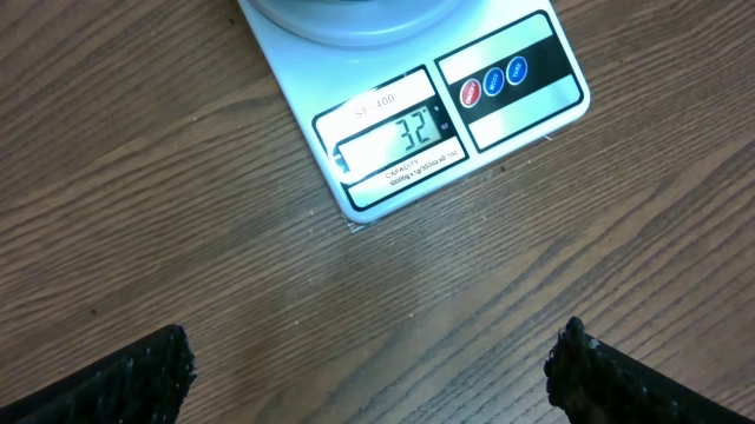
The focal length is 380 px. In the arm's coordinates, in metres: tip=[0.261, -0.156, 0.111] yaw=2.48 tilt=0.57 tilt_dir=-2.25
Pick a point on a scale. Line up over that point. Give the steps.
Scale: at (428, 83)
Spot straight below the gripper: (373, 297)
Offset right in the picture ≈ 0.027 m
Offset up in the picture ≈ 0.115 m
Picture right, in the arm's axes = (cos(yaw), sin(yaw)) = (cos(2.48), sin(2.48)) = (-0.789, 0.614)
Picture up, in the arm's axes = (-sin(yaw), cos(yaw)) = (-0.614, -0.789)
Move = offset right · picture right + offset up · picture up = 0.027 · (-0.789, 0.614) + 0.115 · (-0.614, -0.789) = (-0.092, -0.074) m
Target = tip + move = (0.261, -0.156) + (-0.092, -0.074) = (0.169, -0.230) m
Length of the move = √((-0.092)² + (-0.074)²) = 0.118 m
Lined up before the move (within 0.02 m)? 0.118 ≥ 0.02, so no
